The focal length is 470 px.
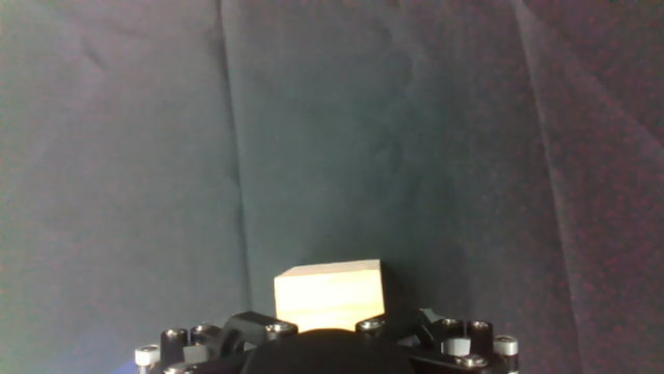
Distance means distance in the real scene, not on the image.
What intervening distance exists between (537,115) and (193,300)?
10.60 inches

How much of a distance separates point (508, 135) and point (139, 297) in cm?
28.1

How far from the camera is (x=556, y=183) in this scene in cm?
31.2

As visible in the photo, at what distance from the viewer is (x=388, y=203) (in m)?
0.323

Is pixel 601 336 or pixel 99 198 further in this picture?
pixel 99 198

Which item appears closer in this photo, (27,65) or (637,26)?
(637,26)

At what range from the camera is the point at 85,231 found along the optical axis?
344 mm

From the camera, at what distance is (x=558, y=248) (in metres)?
0.308

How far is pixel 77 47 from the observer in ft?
1.173

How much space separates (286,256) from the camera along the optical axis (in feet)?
1.071

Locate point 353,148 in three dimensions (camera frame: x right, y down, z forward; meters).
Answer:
(0.013, -0.024, 0.329)

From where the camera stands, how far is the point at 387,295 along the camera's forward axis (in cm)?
31.7

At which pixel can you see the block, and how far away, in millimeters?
(330,296), 265 millimeters

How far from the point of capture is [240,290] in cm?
32.8

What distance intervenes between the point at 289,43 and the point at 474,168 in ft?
0.521

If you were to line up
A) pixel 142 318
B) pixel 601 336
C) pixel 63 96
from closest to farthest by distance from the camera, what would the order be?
1. pixel 601 336
2. pixel 142 318
3. pixel 63 96

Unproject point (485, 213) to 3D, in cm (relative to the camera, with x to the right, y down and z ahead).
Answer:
(10.1, 2.1, 31.5)

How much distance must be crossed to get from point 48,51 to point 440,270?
1.095 feet
